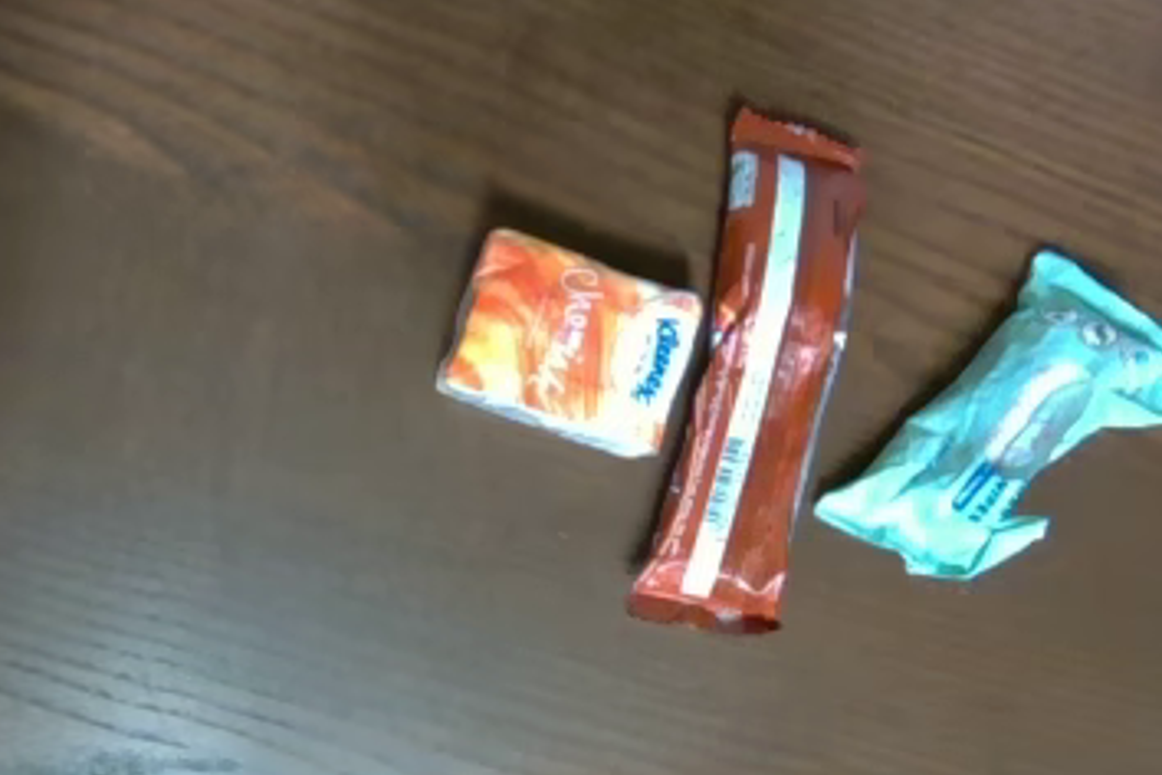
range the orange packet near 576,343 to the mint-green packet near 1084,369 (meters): 0.170
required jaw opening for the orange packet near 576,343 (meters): 0.073
